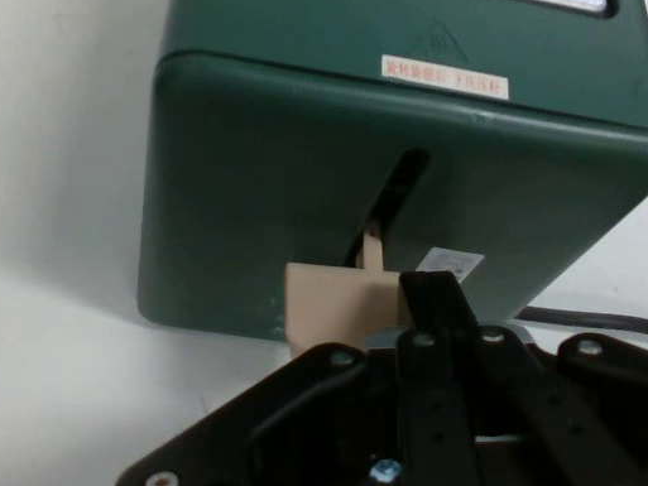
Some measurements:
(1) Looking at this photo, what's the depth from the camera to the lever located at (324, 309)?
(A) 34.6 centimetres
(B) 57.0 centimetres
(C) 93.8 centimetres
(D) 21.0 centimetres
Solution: D
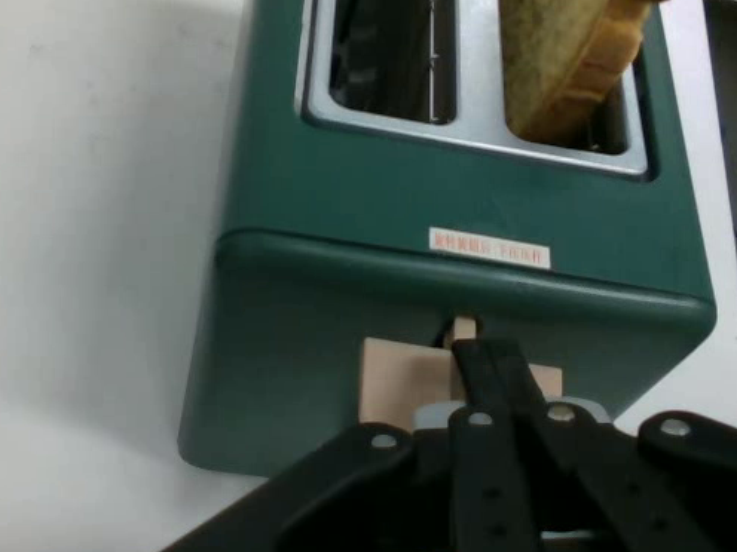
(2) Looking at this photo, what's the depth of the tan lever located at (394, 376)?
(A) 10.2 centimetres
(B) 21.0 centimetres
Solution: B
